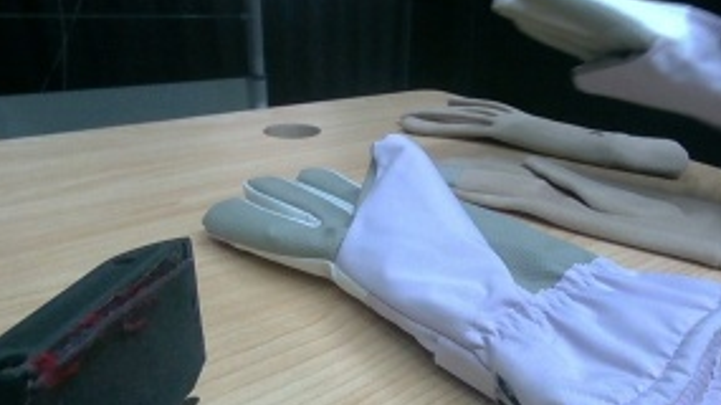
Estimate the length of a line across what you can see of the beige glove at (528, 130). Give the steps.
Real span ≈ 23.1 cm
Edges: (420, 111), (687, 158)
Span in the image = √((687 − 420)² + (158 − 111)²) = 271 px
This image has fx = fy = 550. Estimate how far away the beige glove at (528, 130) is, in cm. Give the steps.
Distance = focal length × real span ÷ span in the image = 550 × 23.1 ÷ 271 = 46.9 cm
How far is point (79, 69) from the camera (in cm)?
117.7
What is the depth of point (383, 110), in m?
0.579
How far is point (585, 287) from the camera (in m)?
0.212
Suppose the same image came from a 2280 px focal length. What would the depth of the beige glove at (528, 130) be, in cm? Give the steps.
Distance = focal length × real span ÷ span in the image = 2280 × 23.1 ÷ 271 = 194.3 cm
